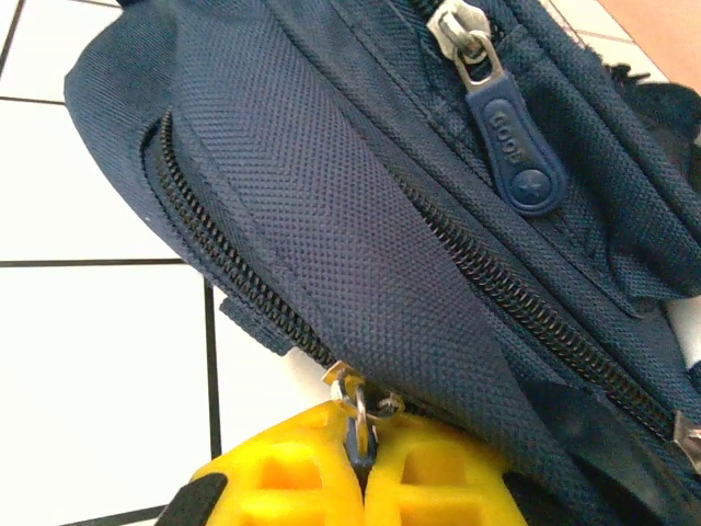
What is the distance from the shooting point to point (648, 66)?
0.485m

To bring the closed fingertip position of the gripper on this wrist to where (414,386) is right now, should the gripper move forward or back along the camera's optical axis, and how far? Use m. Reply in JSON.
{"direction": "back", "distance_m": 0.024}

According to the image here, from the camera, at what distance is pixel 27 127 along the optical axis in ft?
0.691

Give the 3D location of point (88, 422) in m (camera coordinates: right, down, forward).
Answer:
(-0.093, 0.055, 0.152)

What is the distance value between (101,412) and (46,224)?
0.292ft

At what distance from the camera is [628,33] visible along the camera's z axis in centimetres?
54.5

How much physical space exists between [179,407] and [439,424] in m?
0.121

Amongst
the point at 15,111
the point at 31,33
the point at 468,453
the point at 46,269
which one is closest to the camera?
the point at 468,453

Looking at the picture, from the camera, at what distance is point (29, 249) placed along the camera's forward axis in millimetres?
179

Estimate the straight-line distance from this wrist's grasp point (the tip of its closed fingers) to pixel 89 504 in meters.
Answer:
0.108

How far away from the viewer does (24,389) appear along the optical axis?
5.96 inches

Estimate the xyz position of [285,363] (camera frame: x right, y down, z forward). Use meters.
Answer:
(-0.027, 0.040, 0.183)

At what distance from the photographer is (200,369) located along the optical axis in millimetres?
172

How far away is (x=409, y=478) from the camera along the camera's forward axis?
0.229 ft

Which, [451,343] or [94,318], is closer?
[451,343]

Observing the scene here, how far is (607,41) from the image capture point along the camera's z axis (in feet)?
1.613

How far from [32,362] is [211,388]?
0.212ft

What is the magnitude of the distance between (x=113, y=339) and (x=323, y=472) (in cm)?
13.5

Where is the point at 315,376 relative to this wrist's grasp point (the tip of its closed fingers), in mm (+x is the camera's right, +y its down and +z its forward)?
(-17, 12, 91)

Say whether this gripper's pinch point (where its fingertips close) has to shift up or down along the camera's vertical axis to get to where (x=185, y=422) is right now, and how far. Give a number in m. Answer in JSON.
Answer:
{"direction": "down", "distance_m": 0.023}

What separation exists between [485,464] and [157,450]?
0.131 metres

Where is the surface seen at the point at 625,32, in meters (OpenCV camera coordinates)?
(0.339, -0.289, 0.527)

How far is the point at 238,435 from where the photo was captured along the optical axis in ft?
0.536

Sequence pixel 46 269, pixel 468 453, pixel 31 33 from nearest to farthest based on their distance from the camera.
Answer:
pixel 468 453, pixel 46 269, pixel 31 33
